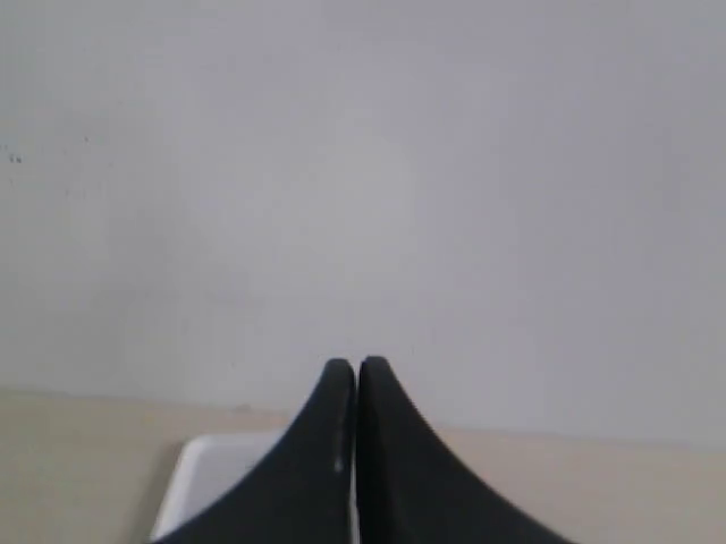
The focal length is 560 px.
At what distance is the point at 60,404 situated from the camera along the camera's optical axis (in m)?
0.716

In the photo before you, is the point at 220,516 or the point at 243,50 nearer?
the point at 220,516

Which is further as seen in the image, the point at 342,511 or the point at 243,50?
the point at 243,50

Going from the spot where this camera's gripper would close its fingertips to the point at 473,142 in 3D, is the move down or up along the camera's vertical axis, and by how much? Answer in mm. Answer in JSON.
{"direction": "up", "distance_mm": 144}

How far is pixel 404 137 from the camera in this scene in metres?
0.597

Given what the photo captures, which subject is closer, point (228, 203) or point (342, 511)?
point (342, 511)

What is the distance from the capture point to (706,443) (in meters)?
0.651

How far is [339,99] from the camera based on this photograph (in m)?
0.595

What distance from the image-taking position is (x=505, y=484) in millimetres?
576

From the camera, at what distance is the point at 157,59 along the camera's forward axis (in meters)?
0.606

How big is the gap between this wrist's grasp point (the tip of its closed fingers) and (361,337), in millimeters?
552

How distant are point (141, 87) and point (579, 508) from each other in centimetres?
62.4

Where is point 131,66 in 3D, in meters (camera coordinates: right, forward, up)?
(-0.249, 0.612, 0.198)

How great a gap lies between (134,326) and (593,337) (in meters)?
0.546

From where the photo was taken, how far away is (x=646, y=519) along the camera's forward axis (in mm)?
527

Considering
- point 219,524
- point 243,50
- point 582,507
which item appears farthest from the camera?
point 243,50

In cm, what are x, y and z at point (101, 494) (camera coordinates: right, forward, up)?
(-24.9, 54.2, -23.7)

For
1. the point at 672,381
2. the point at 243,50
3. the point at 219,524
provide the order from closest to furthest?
1. the point at 219,524
2. the point at 243,50
3. the point at 672,381

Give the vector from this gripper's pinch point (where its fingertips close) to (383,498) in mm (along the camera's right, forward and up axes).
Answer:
(3, -50, 1)

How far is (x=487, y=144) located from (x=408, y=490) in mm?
552

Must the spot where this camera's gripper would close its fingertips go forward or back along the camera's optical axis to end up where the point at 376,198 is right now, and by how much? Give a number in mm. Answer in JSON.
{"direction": "forward", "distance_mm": 499}

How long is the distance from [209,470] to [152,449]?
8.2cm

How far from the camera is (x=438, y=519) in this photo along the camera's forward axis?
0.064 m

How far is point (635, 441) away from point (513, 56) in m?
0.461

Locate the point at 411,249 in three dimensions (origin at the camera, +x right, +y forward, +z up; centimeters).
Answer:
(5.7, 63.1, -0.2)

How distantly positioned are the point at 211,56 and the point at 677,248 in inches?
21.03

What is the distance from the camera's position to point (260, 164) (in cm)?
62.5
